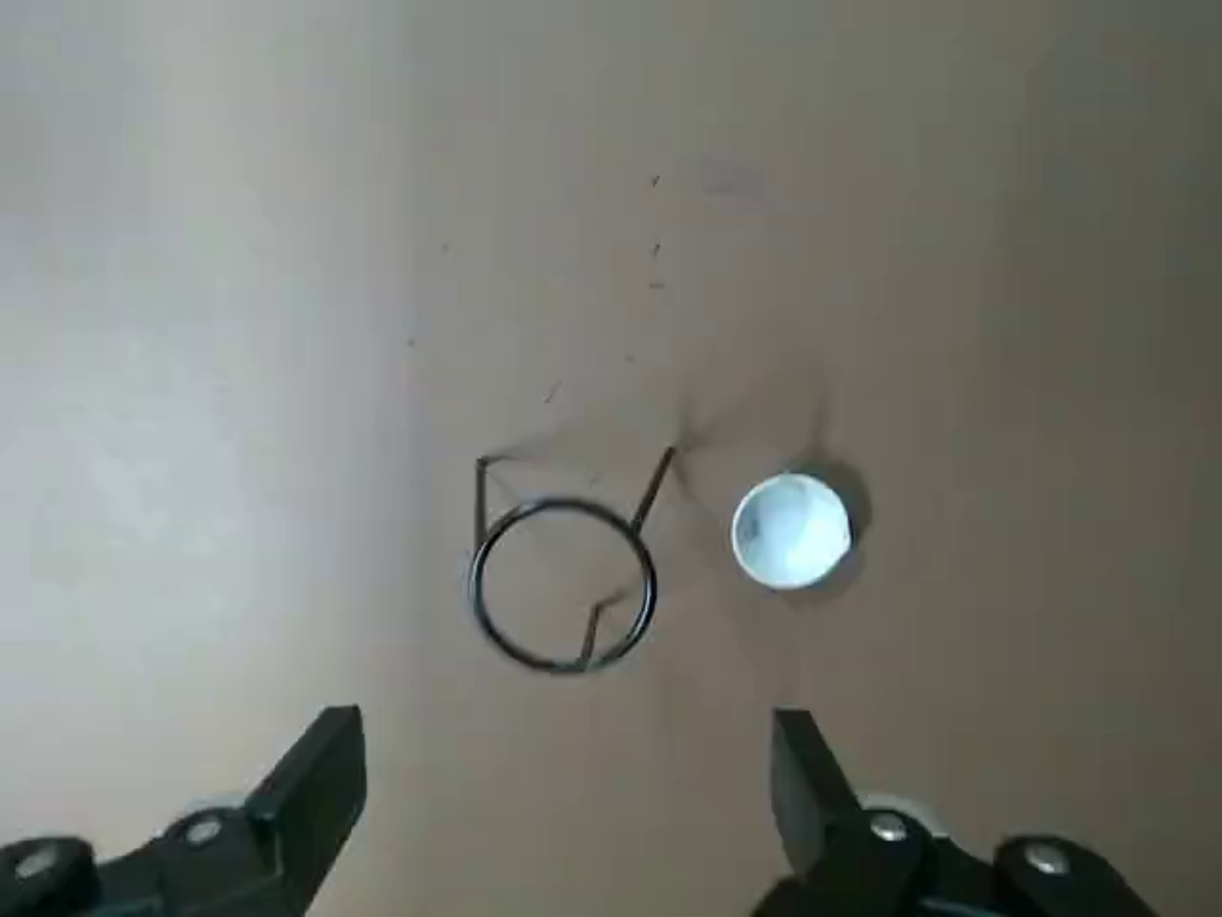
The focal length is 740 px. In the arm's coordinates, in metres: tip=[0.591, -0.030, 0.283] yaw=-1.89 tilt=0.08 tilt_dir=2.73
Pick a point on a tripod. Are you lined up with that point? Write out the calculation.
Tripod: pixel (564, 575)
Going straight down, the gripper lands at: (603, 462)
Gap right in the picture ≈ -0.024 m
Gap up in the picture ≈ -0.070 m
Picture right, in the arm's axes = (cos(yaw), sin(yaw)) = (cos(-1.89), sin(-1.89)) = (-0.314, -0.949)
Picture up, in the arm's axes = (-sin(yaw), cos(yaw)) = (0.949, -0.314)
Move = gap right · picture right + gap up · picture up = -0.024 · (-0.314, -0.949) + (-0.070) · (0.949, -0.314) = (-0.059, 0.045) m
Target = tip + move = (0.591, -0.030) + (-0.059, 0.045) = (0.532, 0.015) m
Length of the move = √((-0.059)² + 0.045²) = 0.074 m
Lined up (within 0.02 m)? 0.074 ≥ 0.02, so no
